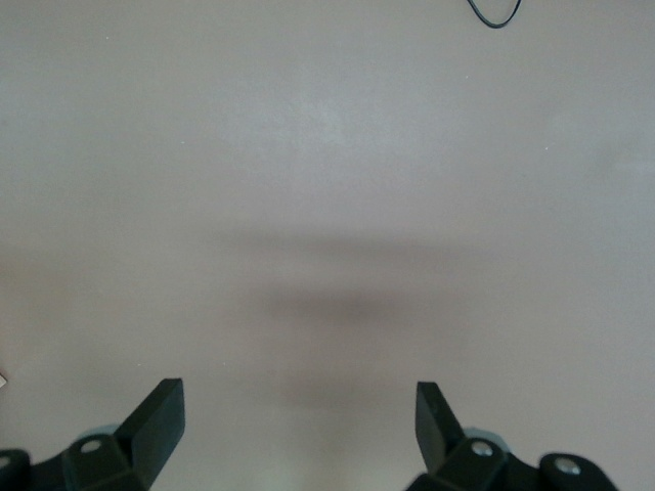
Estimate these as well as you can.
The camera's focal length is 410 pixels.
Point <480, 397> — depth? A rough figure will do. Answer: Roughly 62 centimeters from the viewpoint.
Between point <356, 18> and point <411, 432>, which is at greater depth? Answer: Point <411, 432> sits farther back.
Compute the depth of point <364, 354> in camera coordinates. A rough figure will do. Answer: That's 61 centimeters.
